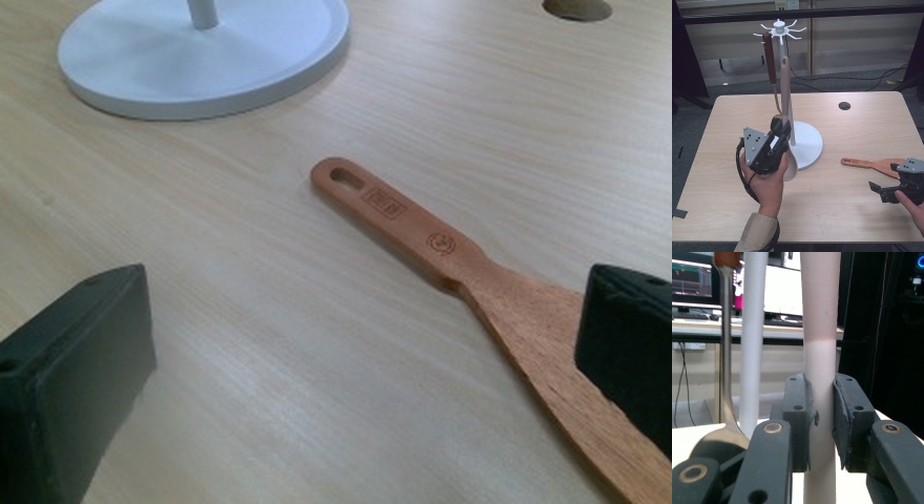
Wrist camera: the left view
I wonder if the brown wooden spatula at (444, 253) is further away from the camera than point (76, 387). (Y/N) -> Y.
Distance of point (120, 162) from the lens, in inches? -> 9.7 in.
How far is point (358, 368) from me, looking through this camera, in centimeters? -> 16.7 cm.
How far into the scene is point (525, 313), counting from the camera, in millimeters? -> 174 mm.
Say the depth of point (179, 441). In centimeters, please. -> 15.1 cm.
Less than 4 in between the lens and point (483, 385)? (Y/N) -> N.
